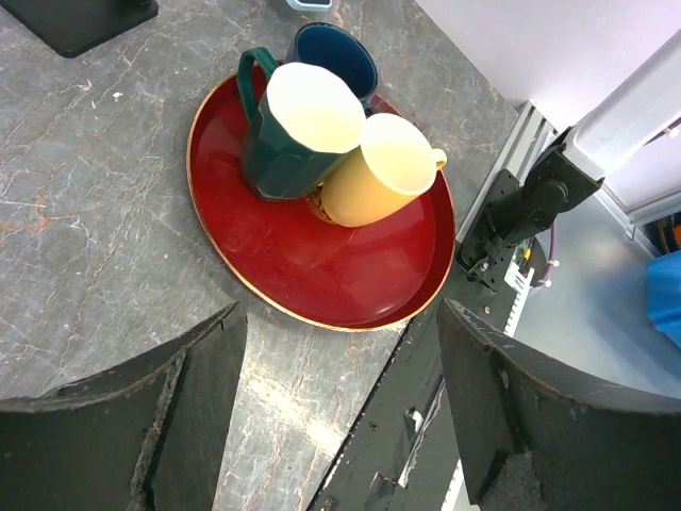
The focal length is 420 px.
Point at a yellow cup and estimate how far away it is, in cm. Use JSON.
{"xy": [394, 165], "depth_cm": 35.7}
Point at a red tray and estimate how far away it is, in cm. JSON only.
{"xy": [336, 277], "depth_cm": 41.3}
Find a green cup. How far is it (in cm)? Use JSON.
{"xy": [305, 122], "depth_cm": 31.1}
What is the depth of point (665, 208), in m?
0.722
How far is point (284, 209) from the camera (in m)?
0.410
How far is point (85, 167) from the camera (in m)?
0.334
